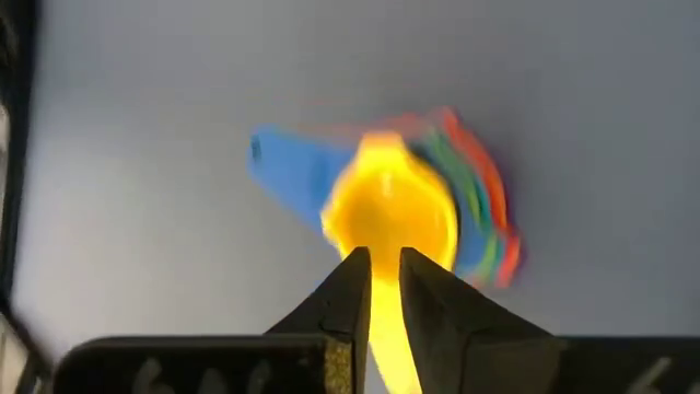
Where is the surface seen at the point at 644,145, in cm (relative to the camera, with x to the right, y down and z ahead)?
(14.0, -2.7, 16.8)

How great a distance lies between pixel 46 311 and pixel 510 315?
2.222 ft

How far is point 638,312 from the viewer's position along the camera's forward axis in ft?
0.582

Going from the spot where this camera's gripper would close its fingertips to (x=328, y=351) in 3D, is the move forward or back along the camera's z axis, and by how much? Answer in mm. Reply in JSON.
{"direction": "back", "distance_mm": 74}

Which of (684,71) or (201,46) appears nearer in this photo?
(684,71)

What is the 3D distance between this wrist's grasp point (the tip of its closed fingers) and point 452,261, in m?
0.073

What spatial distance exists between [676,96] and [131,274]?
47.9 centimetres

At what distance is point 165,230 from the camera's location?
1.171 ft

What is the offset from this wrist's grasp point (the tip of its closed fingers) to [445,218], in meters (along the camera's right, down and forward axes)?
(0.030, -0.011, 0.046)

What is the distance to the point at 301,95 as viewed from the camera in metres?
0.261

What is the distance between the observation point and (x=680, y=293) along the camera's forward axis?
0.168m

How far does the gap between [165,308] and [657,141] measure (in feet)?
1.383

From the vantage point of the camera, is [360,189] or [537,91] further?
[537,91]

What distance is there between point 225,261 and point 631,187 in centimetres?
29.7

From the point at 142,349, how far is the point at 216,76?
1.018 feet

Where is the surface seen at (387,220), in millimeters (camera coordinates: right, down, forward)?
(16, 9, 162)

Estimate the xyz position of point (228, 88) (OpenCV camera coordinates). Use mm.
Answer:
(-105, -95, 297)

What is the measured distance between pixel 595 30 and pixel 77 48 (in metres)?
0.511

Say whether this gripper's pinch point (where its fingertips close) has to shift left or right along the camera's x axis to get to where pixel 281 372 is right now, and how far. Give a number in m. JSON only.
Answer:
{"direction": "left", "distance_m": 0.017}

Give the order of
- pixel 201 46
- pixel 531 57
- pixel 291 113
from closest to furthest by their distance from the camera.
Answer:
pixel 531 57 < pixel 291 113 < pixel 201 46

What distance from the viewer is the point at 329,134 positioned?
0.827ft

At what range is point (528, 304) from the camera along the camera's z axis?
0.662ft

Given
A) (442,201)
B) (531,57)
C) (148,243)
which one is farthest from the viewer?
(148,243)

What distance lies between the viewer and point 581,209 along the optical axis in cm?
18.4

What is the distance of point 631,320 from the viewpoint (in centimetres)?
17.9

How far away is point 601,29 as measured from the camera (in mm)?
171

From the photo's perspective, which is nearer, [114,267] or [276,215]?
[276,215]
